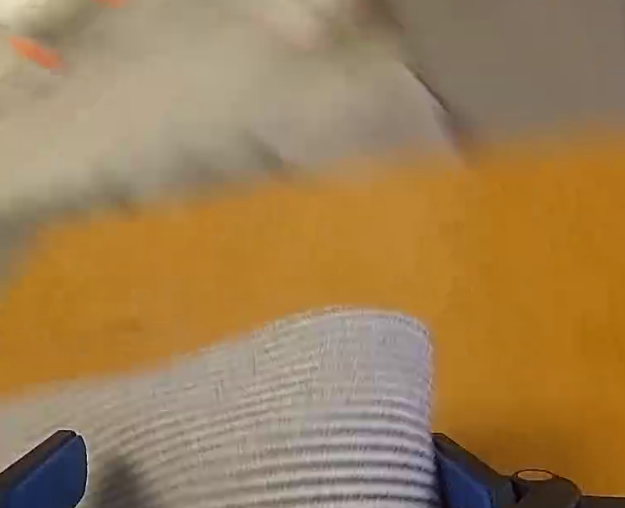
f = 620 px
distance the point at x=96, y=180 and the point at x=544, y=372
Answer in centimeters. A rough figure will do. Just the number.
73

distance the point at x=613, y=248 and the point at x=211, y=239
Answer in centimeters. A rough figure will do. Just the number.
24

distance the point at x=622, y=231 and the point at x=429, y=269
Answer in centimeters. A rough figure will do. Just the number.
9

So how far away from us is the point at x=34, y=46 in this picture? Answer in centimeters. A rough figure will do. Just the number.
145

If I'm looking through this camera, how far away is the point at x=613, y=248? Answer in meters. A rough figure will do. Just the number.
0.25

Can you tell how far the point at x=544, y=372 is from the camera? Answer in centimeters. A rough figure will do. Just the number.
22

